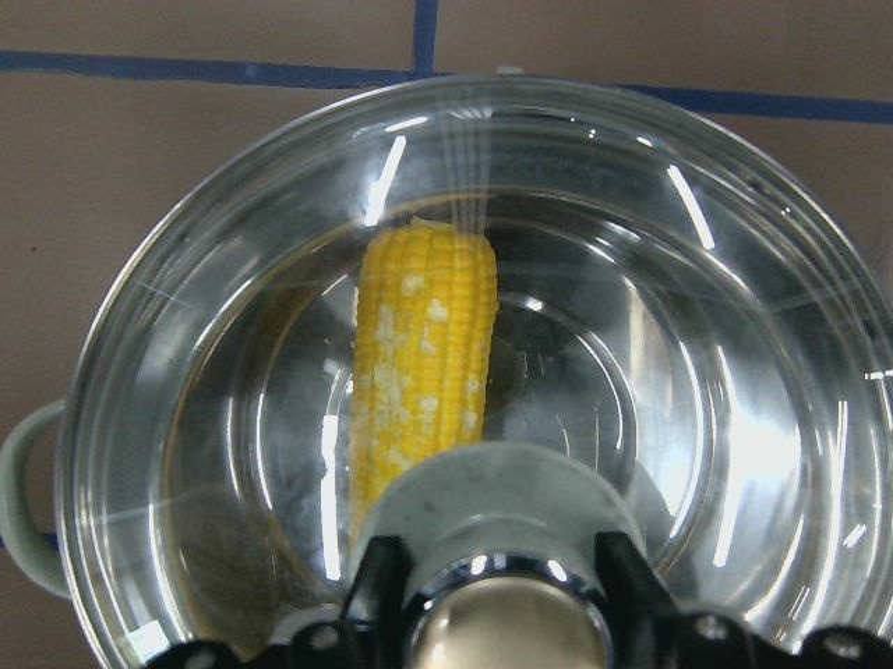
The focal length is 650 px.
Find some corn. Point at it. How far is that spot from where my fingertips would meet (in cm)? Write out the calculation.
Where the fingertips would meet: pixel (497, 567), depth ≈ 16.0 cm
Corn: pixel (426, 300), depth ≈ 21.5 cm
Forward = object depth − fingertip depth = 21.5 − 16.0 = 5.5 cm
Right of the fingertips ≈ -1.9 cm
Down from the fingertips ≈ -6.9 cm
Straight-line distance = √(forward² + right² + down²) = √(5.5² + (-1.9)² + (-6.9)²) = 9.0 cm
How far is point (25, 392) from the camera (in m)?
0.322
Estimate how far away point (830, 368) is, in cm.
20.0
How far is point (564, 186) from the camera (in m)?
0.204
